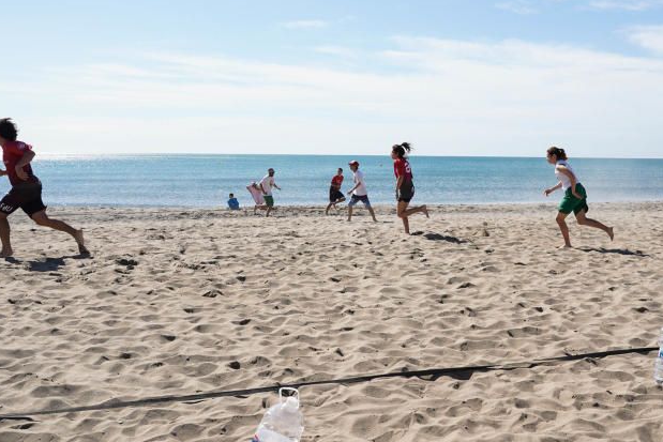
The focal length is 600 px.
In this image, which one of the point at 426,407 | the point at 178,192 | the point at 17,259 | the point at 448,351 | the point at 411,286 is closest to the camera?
the point at 426,407

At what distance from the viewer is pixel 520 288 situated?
23.8 ft

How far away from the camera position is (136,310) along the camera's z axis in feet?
22.1

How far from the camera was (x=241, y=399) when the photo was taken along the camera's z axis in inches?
174

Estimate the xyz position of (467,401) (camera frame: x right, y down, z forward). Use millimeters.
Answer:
(982, 1303, 4196)

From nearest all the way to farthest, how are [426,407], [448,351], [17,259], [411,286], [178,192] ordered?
[426,407] → [448,351] → [411,286] → [17,259] → [178,192]

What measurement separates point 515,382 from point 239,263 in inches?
215

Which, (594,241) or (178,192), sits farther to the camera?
(178,192)

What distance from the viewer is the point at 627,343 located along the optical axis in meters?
5.17

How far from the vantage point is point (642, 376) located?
444 centimetres

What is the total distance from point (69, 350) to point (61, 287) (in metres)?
2.47

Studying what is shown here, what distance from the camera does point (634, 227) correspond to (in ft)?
45.3

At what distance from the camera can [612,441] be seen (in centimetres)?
350

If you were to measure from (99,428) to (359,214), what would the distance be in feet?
57.0

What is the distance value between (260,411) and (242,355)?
1122 millimetres

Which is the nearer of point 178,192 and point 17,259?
point 17,259

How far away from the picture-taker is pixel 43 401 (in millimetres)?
4531

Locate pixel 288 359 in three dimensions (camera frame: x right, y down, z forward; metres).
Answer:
(-0.35, 1.18, 5.17)

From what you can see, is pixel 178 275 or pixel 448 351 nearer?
pixel 448 351

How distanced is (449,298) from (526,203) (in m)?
24.9

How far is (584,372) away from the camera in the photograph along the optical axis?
4550mm

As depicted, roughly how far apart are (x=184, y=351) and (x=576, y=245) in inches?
303

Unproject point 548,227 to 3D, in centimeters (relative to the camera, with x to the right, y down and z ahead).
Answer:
(503, 16, 1324)
